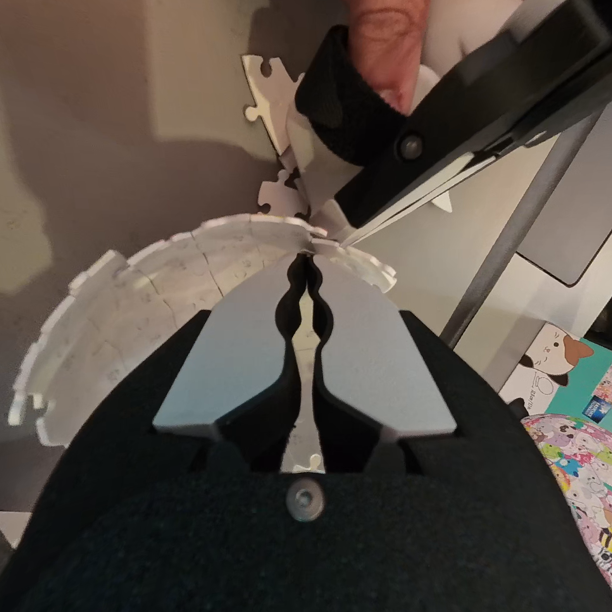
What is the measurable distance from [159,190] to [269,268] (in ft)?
0.231

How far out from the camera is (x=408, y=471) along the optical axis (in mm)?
61

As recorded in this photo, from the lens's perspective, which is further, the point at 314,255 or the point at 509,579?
the point at 314,255

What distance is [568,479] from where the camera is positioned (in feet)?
0.799

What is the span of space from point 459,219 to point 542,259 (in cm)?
10.0

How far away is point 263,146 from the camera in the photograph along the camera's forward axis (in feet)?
0.474

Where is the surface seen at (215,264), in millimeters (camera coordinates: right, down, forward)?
(-36, -18, 124)

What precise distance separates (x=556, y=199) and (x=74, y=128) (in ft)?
0.965

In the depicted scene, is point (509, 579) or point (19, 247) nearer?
point (509, 579)

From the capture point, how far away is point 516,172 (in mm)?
200

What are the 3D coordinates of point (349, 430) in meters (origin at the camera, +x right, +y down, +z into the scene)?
(0.010, 0.027, 0.071)

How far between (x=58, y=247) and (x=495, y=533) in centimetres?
17.2

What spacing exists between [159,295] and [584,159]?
0.955 feet

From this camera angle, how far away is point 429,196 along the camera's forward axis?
129 mm

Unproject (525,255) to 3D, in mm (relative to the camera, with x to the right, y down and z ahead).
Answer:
(169, -41, 236)

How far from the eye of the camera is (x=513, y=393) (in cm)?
28.9

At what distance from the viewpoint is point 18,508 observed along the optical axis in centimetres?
18.3

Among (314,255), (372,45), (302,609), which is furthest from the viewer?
(314,255)

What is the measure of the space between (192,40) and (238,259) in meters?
0.091

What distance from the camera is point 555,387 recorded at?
0.863 feet

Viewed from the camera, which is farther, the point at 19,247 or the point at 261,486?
the point at 19,247

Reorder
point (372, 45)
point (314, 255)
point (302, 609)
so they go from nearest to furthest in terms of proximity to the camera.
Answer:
1. point (302, 609)
2. point (372, 45)
3. point (314, 255)

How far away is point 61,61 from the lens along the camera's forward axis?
110mm
